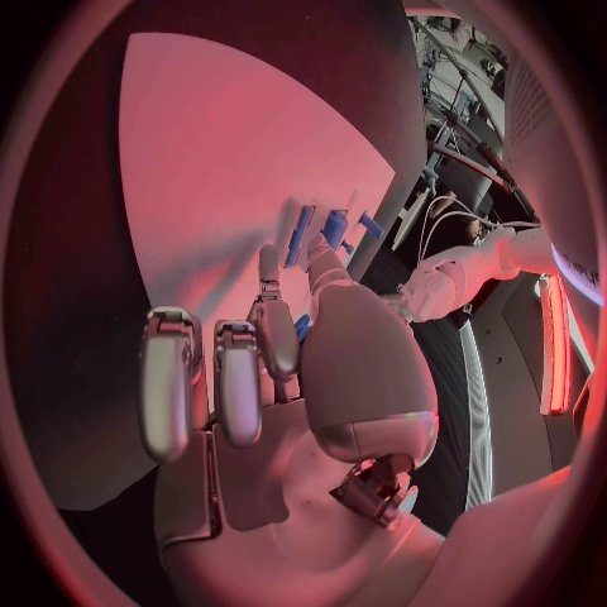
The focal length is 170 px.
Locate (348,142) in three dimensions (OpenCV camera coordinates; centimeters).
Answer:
(4.6, -12.1, 12.9)

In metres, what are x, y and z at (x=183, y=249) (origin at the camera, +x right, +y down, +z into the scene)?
(-0.065, -0.024, 0.083)

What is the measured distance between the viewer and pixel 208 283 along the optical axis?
11.2cm

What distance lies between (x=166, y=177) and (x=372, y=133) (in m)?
0.201

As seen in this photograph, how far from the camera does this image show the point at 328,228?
15.5cm

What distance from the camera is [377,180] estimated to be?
0.227 meters

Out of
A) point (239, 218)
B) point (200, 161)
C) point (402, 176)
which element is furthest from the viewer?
point (402, 176)

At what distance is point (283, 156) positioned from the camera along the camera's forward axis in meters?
0.096

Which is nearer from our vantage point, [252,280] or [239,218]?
[239,218]

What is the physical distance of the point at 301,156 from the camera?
106mm

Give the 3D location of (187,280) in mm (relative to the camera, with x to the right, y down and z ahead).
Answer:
(-72, -12, 96)

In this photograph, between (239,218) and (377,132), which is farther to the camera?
(377,132)

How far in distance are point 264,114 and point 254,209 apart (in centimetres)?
4.9

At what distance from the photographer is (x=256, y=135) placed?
74 millimetres

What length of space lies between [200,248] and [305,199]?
3.55 inches

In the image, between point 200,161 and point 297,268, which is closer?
point 200,161

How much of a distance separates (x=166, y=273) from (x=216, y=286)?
42 mm

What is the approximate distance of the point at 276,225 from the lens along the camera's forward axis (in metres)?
0.132

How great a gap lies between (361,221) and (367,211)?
38 mm

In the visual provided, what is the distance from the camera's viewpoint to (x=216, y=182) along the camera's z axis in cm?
7.6

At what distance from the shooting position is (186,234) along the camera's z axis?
0.079 metres

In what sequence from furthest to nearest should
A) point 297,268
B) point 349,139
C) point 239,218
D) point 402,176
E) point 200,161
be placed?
point 402,176 → point 297,268 → point 349,139 → point 239,218 → point 200,161

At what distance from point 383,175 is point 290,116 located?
0.754 ft
